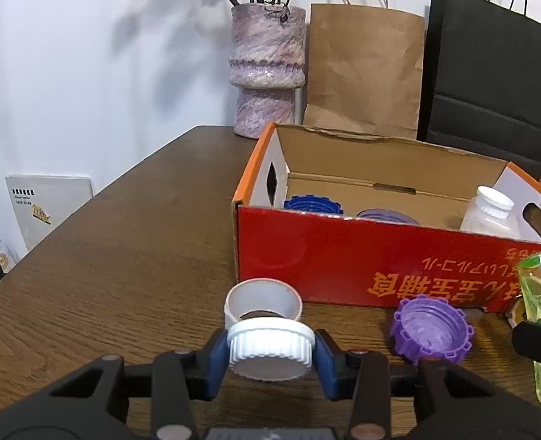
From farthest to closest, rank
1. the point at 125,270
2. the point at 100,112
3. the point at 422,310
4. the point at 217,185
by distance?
1. the point at 100,112
2. the point at 217,185
3. the point at 125,270
4. the point at 422,310

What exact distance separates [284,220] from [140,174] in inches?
12.09

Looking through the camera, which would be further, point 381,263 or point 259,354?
point 381,263

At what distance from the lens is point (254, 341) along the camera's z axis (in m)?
0.128

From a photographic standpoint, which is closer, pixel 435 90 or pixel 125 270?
pixel 125 270

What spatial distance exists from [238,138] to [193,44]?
25.4 cm

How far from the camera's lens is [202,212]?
337 mm

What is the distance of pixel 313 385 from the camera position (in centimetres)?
16.7

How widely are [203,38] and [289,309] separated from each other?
0.625 meters

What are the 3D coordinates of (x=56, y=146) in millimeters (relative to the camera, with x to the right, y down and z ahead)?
(-616, -230, 801)

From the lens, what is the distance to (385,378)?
0.264 ft

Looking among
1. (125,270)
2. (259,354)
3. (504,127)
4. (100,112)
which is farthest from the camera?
(100,112)

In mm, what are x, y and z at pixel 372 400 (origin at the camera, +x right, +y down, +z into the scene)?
(25, 43, 68)

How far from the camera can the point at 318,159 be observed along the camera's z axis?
40.9cm

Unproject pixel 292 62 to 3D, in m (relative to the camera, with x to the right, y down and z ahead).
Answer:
(0.037, -0.266, 0.517)

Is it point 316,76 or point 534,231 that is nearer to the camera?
point 534,231

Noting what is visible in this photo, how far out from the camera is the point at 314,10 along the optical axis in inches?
20.62

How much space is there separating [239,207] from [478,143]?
506 mm

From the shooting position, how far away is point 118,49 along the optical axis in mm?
649

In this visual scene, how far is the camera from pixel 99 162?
0.803m

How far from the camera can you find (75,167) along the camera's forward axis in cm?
82.2

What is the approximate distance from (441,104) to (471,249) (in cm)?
39.9

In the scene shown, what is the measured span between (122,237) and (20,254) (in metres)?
1.170
